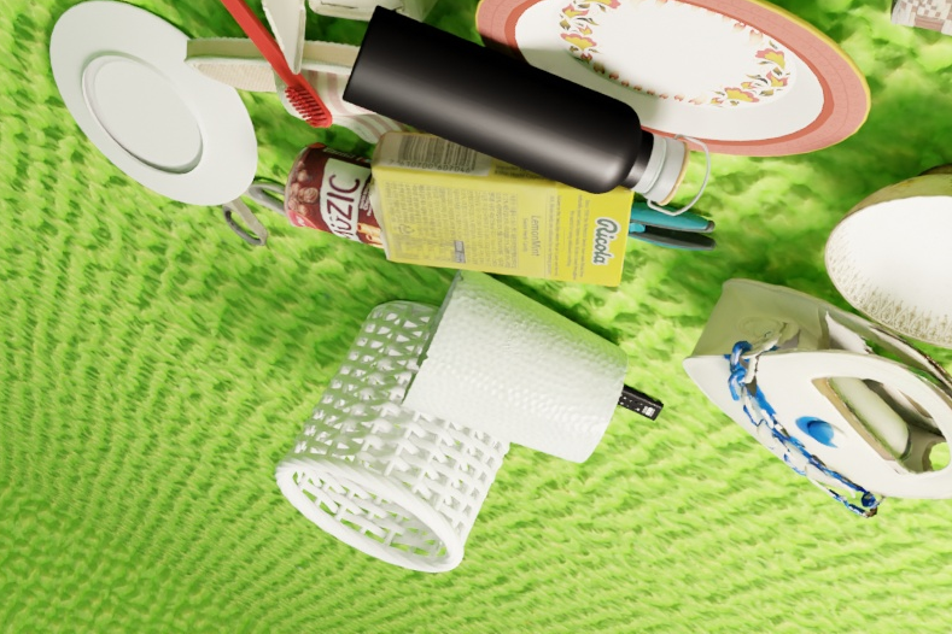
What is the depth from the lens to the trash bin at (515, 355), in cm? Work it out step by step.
Opposite edges: (431, 337), (614, 412)
Real size parallel to the image plane ≈ 17.0 cm
Size in the image = √((614 − 431)² + (412 − 337)²) = 198 px
Focal length ≈ 1110 px
Depth = focal length × real size ÷ size in the image = 1110 × 17.0 ÷ 198 = 95.3 cm
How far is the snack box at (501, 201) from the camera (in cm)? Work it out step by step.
Opposite edges: (372, 193), (629, 223)
Real size parallel to the image plane ≈ 18.3 cm
Size in the image = √((629 − 372)² + (223 − 193)²) = 259 px
Depth = focal length × real size ÷ size in the image = 1110 × 18.3 ÷ 259 = 78.4 cm
